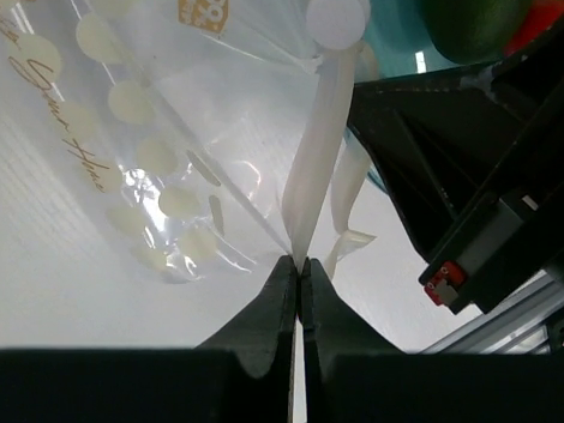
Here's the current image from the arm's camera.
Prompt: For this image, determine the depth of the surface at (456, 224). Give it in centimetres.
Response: Approximately 13.0 cm.

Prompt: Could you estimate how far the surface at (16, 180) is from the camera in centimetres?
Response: Approximately 26.7 cm.

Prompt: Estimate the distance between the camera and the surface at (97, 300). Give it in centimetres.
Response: Approximately 31.0 cm.

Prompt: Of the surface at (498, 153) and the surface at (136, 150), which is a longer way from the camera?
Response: The surface at (136, 150).

